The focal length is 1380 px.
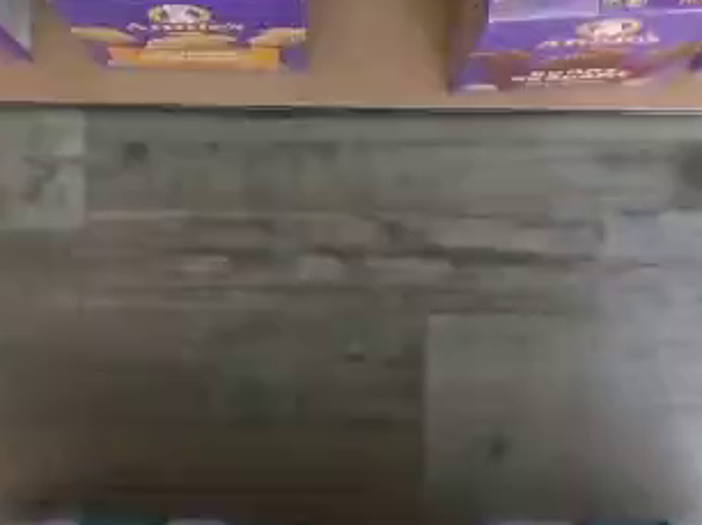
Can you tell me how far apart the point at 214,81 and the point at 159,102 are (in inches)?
1.71

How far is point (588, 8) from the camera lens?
732 millimetres

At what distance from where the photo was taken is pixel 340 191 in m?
1.015

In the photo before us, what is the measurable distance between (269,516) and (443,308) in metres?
0.200

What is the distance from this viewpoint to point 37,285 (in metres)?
1.014

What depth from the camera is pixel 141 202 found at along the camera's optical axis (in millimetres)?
1016

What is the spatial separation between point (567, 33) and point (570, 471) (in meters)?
0.365

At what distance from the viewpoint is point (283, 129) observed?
3.340 feet

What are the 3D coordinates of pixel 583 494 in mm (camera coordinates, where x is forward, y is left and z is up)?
(1007, -169, -168)

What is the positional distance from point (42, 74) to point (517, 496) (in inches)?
17.76

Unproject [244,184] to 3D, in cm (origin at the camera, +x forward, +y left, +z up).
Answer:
(101.6, 7.8, 5.7)

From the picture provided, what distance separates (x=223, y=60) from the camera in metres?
0.897

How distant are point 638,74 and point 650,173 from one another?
0.132m

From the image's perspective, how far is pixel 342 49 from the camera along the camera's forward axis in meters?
0.934

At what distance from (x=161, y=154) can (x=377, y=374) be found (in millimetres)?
227

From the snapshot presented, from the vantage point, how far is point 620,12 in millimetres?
737

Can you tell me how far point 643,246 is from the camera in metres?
1.013

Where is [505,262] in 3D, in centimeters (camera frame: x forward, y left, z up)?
(101.2, -11.2, 0.0)
